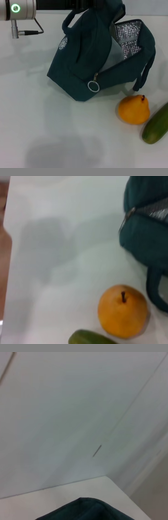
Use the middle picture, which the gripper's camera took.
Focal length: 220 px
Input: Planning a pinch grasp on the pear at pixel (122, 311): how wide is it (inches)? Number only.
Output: 2.8
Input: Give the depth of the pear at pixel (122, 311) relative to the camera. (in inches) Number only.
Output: 11.2
